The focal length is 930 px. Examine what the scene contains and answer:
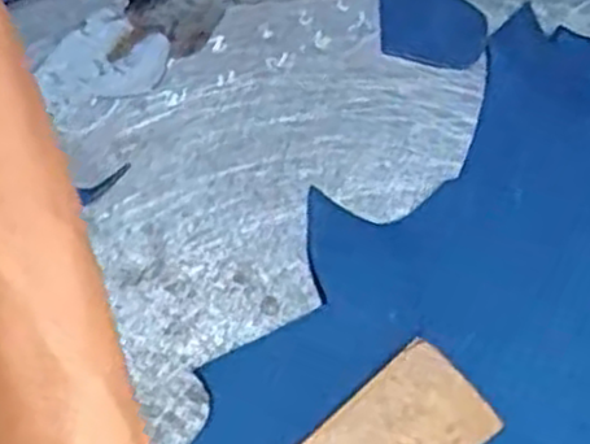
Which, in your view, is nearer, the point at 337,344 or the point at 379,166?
the point at 337,344

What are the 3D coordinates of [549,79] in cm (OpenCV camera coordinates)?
(14.9, -8.4, 55.7)

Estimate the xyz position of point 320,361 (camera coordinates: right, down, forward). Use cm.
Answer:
(1.2, 6.8, 46.1)

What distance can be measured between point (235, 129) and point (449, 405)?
0.603 ft

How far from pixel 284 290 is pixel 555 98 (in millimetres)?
204

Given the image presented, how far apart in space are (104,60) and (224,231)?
12.2 cm

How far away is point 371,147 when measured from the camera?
522 mm

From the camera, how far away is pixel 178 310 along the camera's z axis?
0.46m

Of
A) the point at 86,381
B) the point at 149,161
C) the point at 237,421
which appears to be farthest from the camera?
the point at 149,161

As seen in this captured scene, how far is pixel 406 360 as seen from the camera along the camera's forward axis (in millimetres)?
464

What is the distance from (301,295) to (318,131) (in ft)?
0.32

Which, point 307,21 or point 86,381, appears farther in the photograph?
point 307,21

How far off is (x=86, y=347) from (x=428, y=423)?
21.4cm

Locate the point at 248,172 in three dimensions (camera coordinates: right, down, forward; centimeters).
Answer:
(-2.5, -2.7, 50.4)

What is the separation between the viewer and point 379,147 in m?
0.52

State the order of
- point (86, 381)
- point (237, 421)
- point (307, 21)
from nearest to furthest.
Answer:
1. point (86, 381)
2. point (237, 421)
3. point (307, 21)

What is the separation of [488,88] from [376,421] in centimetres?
21.5

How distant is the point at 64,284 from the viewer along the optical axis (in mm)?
289

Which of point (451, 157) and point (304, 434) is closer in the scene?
point (304, 434)

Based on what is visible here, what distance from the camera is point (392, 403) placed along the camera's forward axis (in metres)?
0.46

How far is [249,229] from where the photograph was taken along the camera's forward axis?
49.0 cm

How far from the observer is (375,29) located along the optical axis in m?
0.56

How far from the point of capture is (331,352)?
46.4 centimetres
